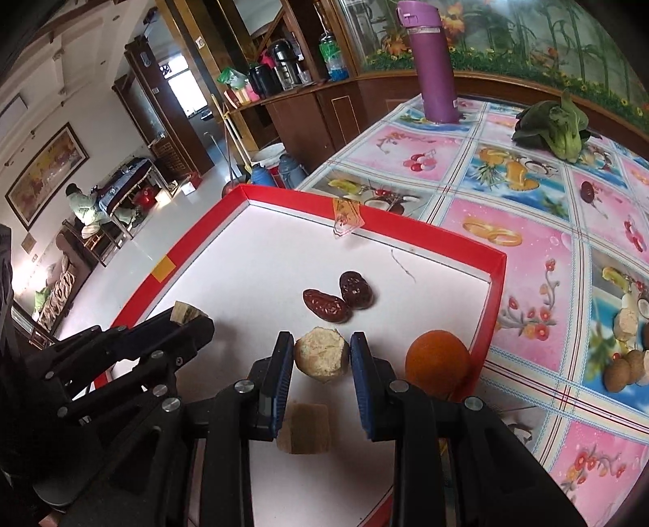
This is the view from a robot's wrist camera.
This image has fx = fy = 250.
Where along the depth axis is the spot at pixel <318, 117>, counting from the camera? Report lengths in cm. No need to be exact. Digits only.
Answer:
119
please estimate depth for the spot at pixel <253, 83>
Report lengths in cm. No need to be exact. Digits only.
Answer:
117
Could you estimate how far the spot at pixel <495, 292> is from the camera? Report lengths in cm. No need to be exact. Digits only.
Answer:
12
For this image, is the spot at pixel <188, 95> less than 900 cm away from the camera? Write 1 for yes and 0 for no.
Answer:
1
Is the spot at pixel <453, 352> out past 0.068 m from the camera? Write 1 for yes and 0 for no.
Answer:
1
